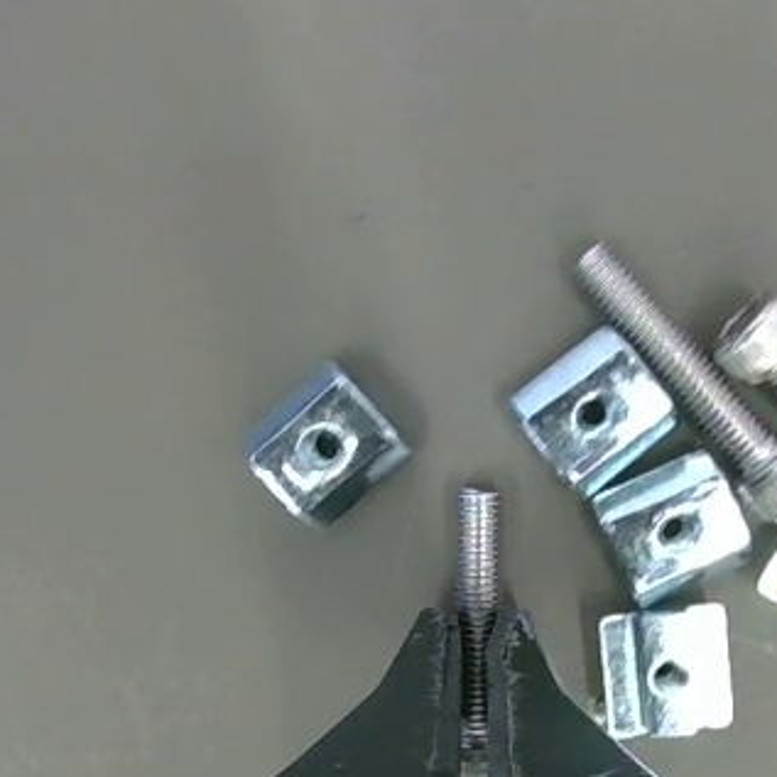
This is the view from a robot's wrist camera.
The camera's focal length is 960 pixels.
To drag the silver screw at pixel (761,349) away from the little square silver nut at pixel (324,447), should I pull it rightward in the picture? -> Yes
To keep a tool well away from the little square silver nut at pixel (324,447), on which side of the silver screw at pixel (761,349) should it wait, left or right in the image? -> Right
